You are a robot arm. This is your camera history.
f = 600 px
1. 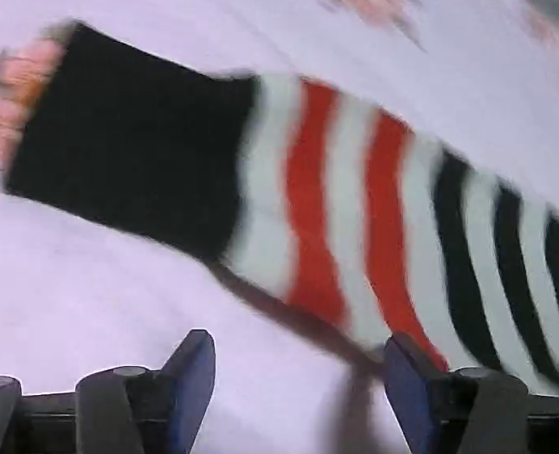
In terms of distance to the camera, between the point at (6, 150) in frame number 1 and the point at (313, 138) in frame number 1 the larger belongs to the point at (313, 138) in frame number 1.
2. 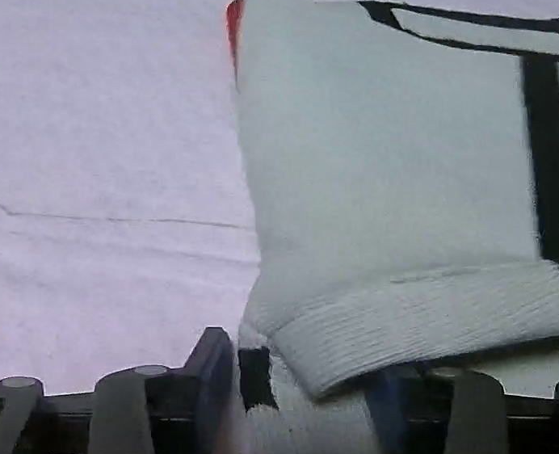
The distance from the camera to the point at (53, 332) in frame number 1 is 4.8 inches.
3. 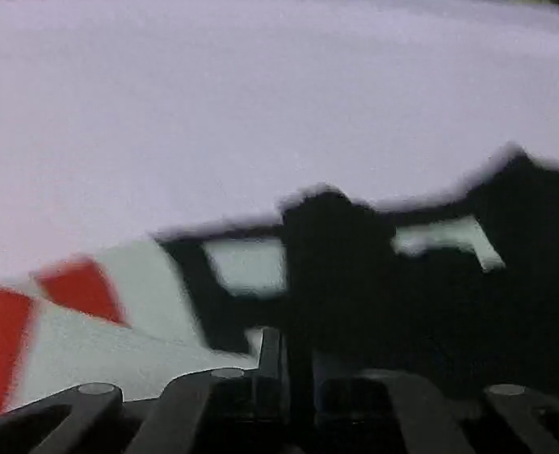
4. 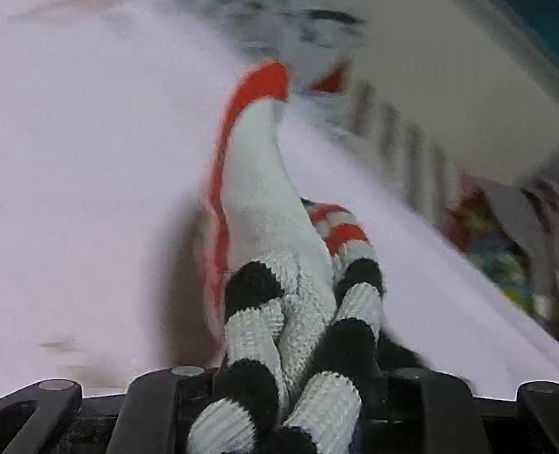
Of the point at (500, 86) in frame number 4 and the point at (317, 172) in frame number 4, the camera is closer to the point at (317, 172) in frame number 4.
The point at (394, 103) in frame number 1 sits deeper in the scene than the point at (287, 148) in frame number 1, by 2.3 inches.
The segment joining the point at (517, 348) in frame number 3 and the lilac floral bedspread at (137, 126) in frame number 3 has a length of 6.9 inches.
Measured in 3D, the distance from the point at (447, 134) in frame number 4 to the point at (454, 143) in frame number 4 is 1.5 inches.
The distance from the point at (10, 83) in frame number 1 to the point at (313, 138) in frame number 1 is 4.1 inches.
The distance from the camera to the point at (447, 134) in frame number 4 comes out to 74.7 inches.
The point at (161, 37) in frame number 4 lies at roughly 19.0 inches from the camera.
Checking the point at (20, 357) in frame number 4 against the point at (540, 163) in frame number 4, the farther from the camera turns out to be the point at (540, 163) in frame number 4.
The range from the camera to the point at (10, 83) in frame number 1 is 6.2 inches.
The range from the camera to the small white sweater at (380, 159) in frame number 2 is 7.5 inches.
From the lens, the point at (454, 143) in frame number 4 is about 75.1 inches away.
